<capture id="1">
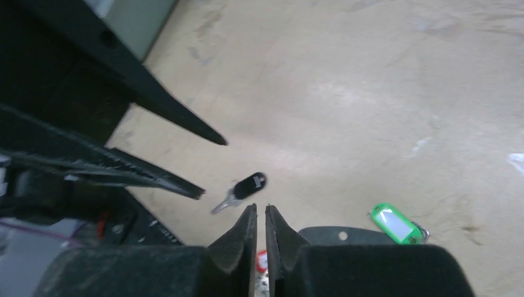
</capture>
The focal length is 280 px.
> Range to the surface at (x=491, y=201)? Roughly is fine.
I'd estimate 22 centimetres.
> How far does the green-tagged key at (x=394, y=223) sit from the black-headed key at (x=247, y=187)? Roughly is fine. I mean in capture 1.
I get 17 centimetres.
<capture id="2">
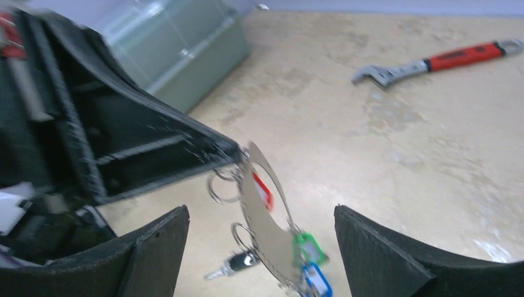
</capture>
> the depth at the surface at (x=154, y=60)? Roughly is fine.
That's 56 centimetres.
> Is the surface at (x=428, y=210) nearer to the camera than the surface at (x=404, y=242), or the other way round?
The surface at (x=404, y=242) is nearer the lens.
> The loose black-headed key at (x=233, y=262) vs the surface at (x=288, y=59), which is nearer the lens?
Closer: the loose black-headed key at (x=233, y=262)
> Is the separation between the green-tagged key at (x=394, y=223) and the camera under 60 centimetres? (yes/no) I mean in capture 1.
yes
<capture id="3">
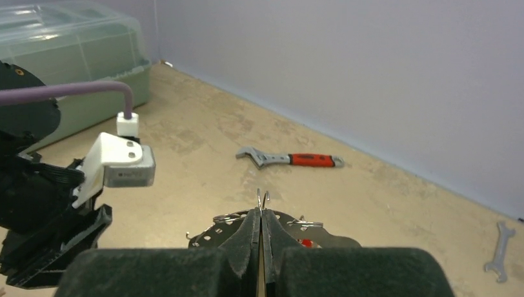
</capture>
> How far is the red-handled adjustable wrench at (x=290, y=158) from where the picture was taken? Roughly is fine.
Maybe 64 centimetres.
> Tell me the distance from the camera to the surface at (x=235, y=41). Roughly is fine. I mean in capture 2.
I'd estimate 67 centimetres.
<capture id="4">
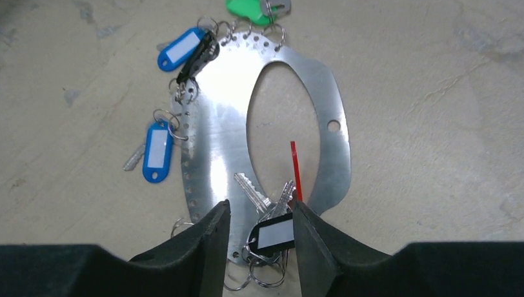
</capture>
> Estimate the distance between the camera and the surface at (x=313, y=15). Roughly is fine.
That's 22 centimetres.
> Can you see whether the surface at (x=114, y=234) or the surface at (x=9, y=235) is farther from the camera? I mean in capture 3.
The surface at (x=114, y=234) is deeper.
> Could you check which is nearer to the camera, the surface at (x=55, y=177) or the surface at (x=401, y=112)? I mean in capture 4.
The surface at (x=401, y=112), I think.
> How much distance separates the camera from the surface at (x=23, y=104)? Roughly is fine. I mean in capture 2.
Close to 13 centimetres.
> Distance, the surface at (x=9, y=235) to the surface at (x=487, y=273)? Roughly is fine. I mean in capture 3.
Close to 70 centimetres.
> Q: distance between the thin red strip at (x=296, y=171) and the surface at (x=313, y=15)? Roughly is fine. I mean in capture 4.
Close to 13 centimetres.
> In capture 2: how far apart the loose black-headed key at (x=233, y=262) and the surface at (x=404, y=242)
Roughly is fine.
My estimate is 34 centimetres.
